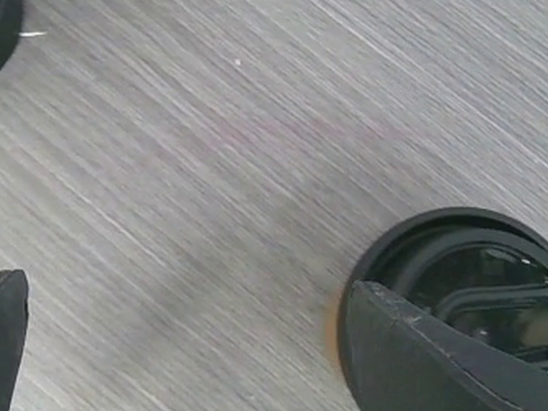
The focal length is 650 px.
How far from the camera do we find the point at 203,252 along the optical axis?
314mm

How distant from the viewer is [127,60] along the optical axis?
0.326m

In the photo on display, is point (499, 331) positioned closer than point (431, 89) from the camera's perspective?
Yes

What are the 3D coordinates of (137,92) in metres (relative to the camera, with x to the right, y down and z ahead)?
(-0.070, -0.057, 0.324)

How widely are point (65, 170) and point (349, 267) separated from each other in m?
0.149

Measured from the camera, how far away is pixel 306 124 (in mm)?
334

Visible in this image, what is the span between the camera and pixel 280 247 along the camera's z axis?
32.0 cm

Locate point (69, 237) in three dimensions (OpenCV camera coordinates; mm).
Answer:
(-99, 16, 305)

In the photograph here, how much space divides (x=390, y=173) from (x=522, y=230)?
0.346ft

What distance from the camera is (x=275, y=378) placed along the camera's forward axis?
30.7cm

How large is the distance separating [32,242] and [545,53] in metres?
0.285

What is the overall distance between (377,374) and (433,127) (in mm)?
236

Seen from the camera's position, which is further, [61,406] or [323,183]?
[323,183]

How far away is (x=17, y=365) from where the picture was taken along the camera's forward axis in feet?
0.455

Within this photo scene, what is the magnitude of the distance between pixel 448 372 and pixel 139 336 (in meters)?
0.229

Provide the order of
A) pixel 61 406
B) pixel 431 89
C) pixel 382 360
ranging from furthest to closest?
pixel 431 89 → pixel 61 406 → pixel 382 360

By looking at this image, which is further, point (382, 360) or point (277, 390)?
point (277, 390)

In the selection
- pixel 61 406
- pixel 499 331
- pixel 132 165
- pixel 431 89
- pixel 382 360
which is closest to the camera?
pixel 382 360

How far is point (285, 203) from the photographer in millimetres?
325

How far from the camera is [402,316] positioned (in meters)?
0.118

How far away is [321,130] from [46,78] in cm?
14.3

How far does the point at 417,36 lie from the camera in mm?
353

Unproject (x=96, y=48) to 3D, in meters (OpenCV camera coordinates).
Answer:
(-0.092, -0.081, 0.325)
